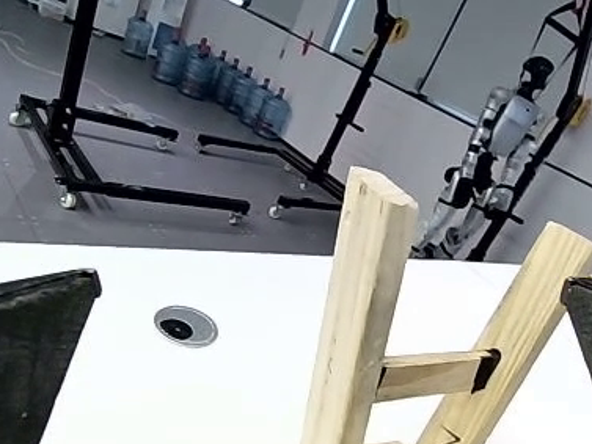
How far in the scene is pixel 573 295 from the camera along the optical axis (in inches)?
3.53

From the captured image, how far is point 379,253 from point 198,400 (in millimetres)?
255

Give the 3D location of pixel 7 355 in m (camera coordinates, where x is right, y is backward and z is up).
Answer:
(-0.043, -0.075, -0.020)

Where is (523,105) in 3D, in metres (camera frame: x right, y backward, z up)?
(0.963, -1.962, 0.491)

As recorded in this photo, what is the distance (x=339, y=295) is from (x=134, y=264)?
34.9 centimetres

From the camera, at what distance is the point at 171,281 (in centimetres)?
49.6

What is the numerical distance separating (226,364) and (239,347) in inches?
1.12

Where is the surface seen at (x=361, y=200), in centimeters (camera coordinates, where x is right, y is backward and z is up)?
(2.6, -18.3, 0.8)

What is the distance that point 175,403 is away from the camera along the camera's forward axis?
358mm

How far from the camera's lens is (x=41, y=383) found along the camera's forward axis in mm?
83

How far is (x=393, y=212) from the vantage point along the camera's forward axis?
0.168 metres

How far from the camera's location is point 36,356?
82 millimetres

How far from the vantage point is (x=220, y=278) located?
0.536 m

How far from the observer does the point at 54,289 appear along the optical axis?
0.087 metres

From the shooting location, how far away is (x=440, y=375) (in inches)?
9.15
